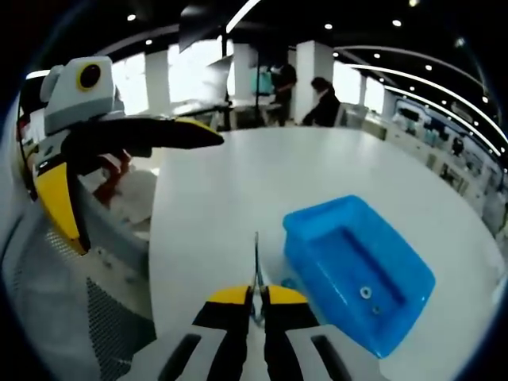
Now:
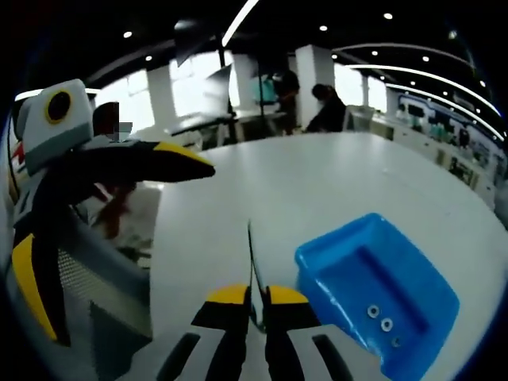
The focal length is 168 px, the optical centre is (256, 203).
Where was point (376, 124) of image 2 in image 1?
[369, 123]
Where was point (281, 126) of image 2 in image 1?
[274, 118]
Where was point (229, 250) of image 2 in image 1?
[224, 221]
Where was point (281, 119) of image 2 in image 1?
[275, 111]
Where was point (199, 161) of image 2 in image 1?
[213, 133]
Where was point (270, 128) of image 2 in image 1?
[263, 119]
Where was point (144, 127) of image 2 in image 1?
[138, 111]
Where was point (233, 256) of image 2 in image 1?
[227, 226]
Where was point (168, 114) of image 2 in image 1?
[163, 99]
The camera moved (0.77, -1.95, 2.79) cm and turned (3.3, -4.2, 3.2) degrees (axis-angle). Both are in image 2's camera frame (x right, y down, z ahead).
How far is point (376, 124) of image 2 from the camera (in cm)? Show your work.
In image 1: (369, 123)
Lens distortion: too large to triangulate
Depth ≈ 215.3 cm
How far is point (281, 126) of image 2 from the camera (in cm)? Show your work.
In image 1: (274, 118)
Lens distortion: too large to triangulate
Depth ≈ 205.4 cm
